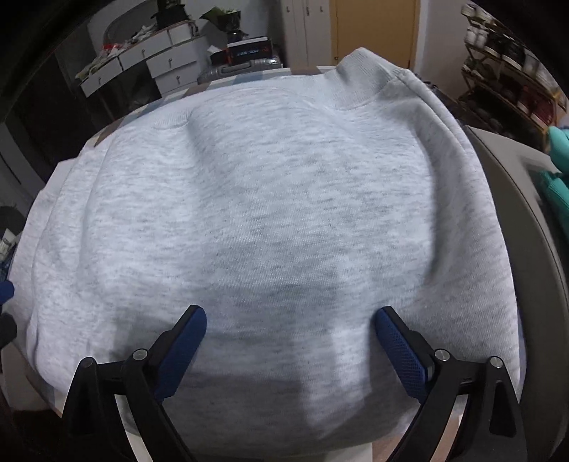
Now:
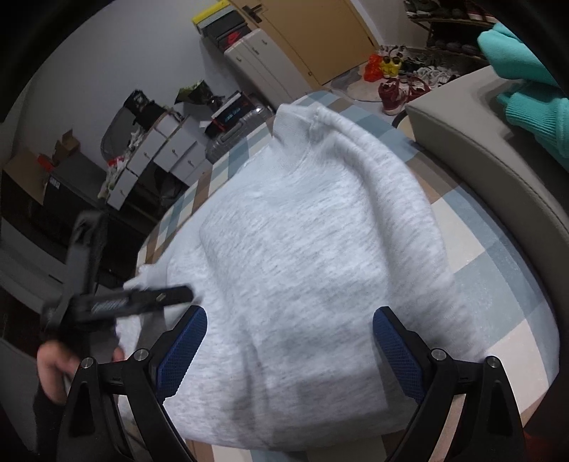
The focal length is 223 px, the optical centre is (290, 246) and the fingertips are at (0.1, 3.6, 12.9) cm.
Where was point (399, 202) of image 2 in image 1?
[481, 193]
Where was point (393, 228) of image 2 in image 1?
[471, 215]
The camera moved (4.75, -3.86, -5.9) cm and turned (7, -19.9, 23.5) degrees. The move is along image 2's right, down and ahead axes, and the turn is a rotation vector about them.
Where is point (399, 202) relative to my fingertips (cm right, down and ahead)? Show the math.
Same point in image 1: (481, 193)
Lens distortion: too large to triangulate
Depth ~ 12.1 cm
Right of the camera ~ 6.6 cm
Down from the camera ~ -2.7 cm
From the fingertips = (right, down, depth) - fingertips = (6.6, -2.7, 12.1) - (0.1, 3.6, 12.9) = (6.5, -6.3, -0.8) cm
If I closed now, would that point be between the fingertips? no
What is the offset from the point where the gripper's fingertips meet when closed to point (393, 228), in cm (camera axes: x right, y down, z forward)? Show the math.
Same point in image 1: (471, 215)
Lens distortion: too large to triangulate
Depth ~ 12.1 cm
Right of the camera ~ 6.1 cm
Down from the camera ~ -1.1 cm
From the fingertips = (right, down, depth) - fingertips = (6.1, -1.1, 12.1) - (0.1, 3.6, 12.9) = (6.0, -4.7, -0.8) cm
If I closed now, would that point be between the fingertips? no
